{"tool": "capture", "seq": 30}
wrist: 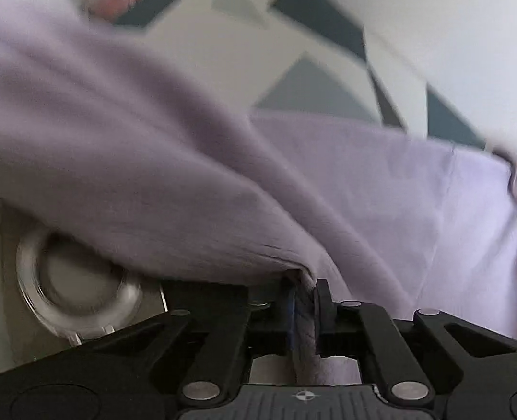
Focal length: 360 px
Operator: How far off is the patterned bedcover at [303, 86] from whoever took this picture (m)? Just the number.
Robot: 0.254
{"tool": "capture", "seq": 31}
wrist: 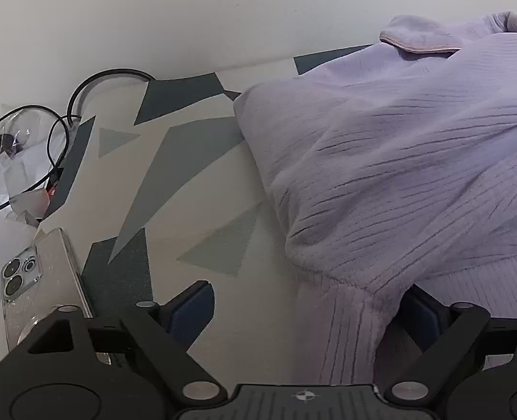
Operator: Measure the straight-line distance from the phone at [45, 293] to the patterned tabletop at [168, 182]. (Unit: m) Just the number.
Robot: 0.129
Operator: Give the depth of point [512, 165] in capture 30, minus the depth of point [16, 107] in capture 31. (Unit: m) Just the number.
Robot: -0.138
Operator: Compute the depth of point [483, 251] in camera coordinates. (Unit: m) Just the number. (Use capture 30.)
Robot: 0.246
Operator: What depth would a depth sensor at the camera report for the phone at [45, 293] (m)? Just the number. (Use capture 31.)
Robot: 0.219
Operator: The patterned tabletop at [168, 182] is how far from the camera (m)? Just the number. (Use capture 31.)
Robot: 0.275
